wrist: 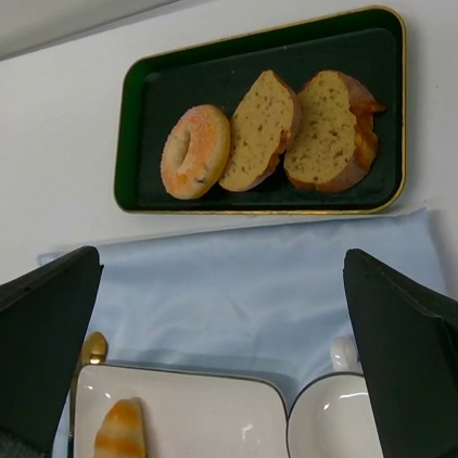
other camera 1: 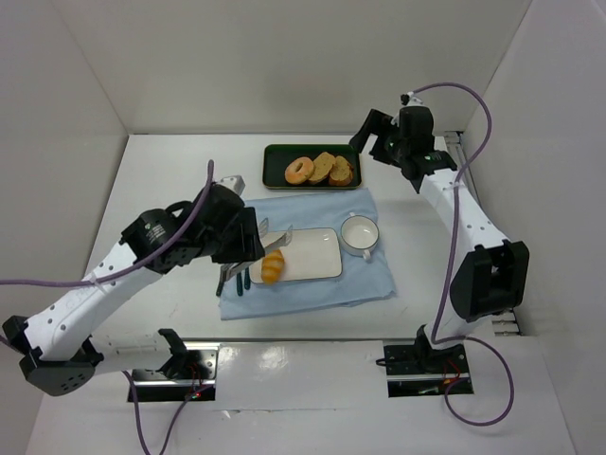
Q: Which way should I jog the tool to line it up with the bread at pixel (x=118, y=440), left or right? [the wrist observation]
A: Left.
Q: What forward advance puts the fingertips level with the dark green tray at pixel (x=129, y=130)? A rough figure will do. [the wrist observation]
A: 12 in.
